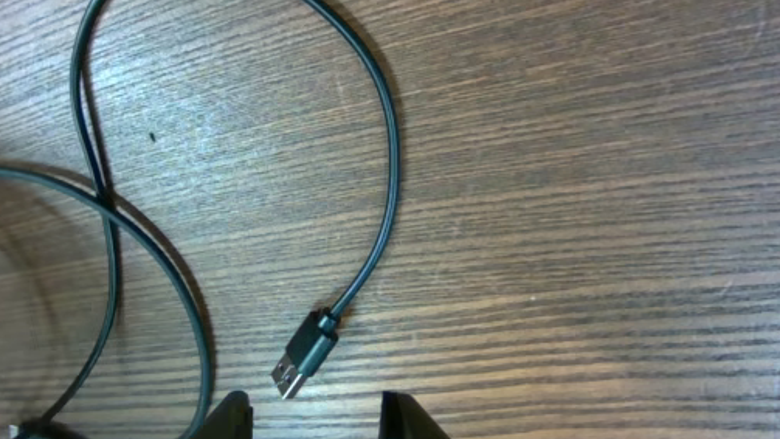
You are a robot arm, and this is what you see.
The plug at x=315, y=338: how wide (m)?
Answer:
0.013
Please determine how far apart the plug at x=315, y=338 and the silver connector at x=287, y=377 are. [m]
Answer:
0.024
distance from camera to the silver connector at x=287, y=377 (m)?
Answer:
0.185
How far into the scene is the plug at x=315, y=338, counting from the camera (m)?
Answer:
0.172
